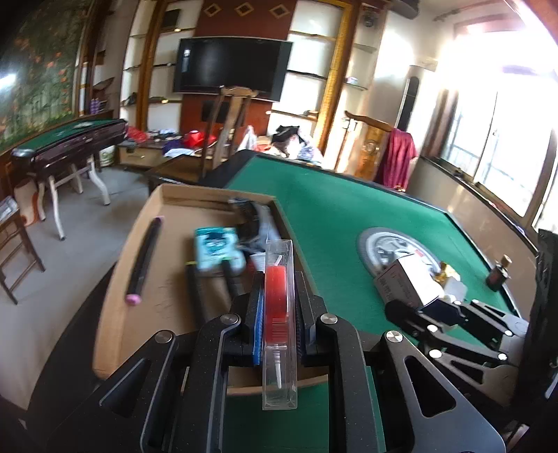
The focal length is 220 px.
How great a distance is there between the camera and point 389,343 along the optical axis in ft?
0.203

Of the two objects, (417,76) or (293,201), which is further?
(417,76)

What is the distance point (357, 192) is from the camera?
24.46 inches

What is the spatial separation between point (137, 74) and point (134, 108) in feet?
1.539

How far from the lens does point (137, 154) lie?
6.521 feet

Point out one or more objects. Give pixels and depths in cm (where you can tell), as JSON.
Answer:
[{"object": "clear case", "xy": [279, 334]}, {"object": "cardboard tray", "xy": [118, 289], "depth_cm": 16.4}, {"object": "green felt table", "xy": [348, 216], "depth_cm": 46.9}]

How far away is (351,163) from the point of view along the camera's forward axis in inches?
55.60

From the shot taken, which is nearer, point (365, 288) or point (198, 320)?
point (198, 320)

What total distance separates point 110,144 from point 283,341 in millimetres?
1776

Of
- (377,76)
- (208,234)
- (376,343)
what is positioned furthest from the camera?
(377,76)

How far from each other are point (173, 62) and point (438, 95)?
9.543ft

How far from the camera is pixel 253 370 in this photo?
161 millimetres

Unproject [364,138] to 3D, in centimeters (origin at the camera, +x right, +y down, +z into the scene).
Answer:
(58.2, -58.8, 124.6)

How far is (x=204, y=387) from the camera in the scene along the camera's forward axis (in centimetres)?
4.6

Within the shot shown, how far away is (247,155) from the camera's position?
2.239ft

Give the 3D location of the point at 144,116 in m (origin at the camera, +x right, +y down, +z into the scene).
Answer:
(-1.667, -1.403, 2.068)

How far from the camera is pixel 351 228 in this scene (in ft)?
1.405

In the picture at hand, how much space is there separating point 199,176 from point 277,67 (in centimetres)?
151.9
